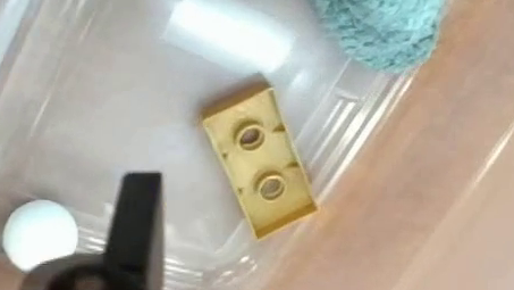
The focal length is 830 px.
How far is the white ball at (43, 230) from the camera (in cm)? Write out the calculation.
True size: about 3.8 cm
Endpoints: (2, 247), (74, 218)
Apparent size = sqrt((74 - 2)^2 + (247 - 218)^2) = 78 px
Depth = focal length * true size / apparent size = 830 * 3.8 / 78 = 40.4 cm
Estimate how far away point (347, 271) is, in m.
0.446
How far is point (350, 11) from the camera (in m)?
0.367
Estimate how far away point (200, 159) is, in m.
0.443
